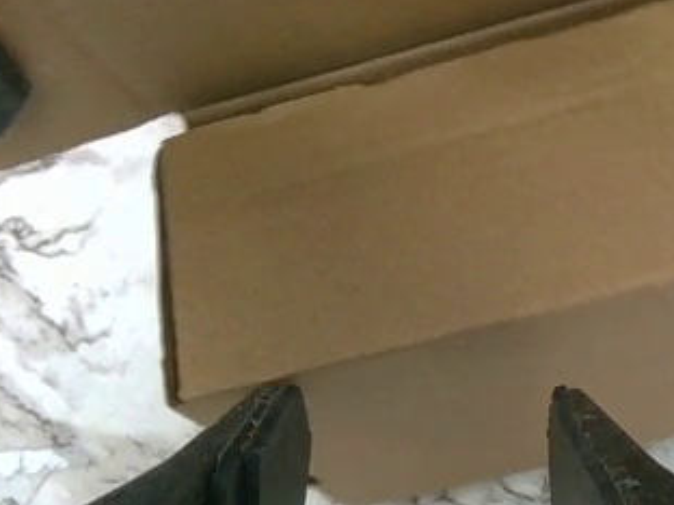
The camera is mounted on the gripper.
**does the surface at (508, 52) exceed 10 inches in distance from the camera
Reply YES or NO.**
NO

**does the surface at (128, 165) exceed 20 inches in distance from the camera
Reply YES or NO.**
NO

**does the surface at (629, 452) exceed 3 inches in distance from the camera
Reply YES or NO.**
YES

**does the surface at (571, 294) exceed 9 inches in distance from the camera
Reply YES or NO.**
NO

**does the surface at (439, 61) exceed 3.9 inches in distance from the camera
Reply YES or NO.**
YES

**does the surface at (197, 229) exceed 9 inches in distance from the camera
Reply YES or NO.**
NO

